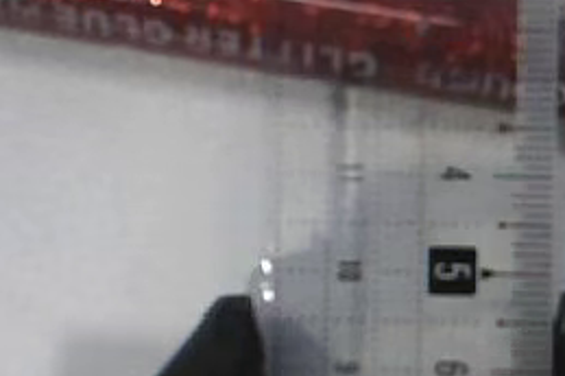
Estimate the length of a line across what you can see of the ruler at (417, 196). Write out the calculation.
True size ~ 3.1 cm
Edges: (271, 195), (552, 197)
Size in the image = sqrt((552 - 271)**2 + (197 - 195)**2) = 281 px
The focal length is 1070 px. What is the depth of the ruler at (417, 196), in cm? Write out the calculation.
Distance from the camera = focal length * true size / size in the image = 1070 * 3.1 / 281 = 11.8 cm
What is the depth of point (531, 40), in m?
0.111
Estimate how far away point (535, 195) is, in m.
0.111
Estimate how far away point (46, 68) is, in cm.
12.4
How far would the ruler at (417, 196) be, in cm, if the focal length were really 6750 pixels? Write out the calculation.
Distance from the camera = focal length * true size / size in the image = 6750 * 3.1 / 281 = 74.5 cm
